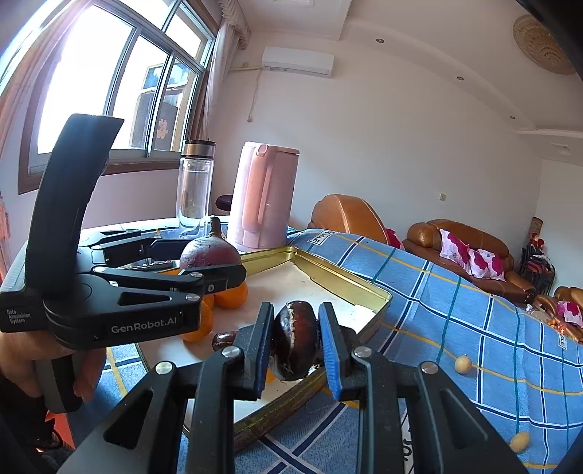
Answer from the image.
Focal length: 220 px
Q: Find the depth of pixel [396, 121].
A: I'd say 82.3 inches.
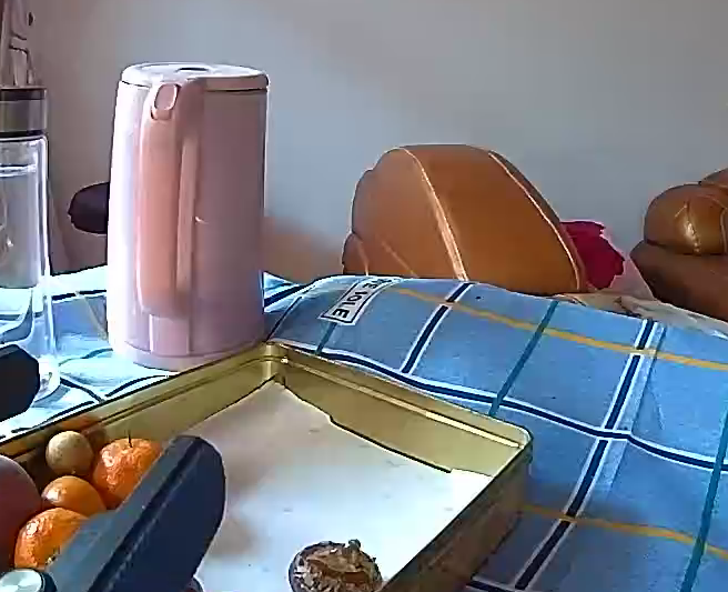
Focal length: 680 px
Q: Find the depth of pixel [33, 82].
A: I'd say 93.6 inches.
